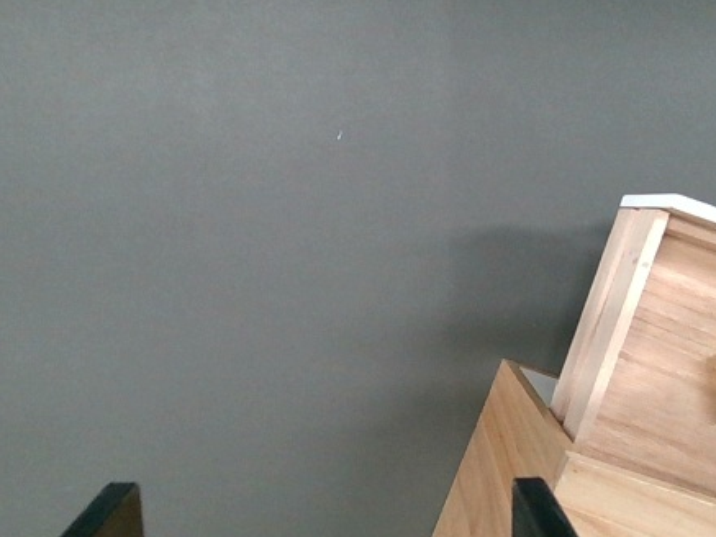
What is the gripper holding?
Nothing

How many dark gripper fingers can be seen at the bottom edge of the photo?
Two

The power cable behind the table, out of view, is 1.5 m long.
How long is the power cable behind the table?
The power cable is 1.5 m long.

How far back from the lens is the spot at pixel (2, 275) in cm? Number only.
59.7

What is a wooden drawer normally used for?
Storing things

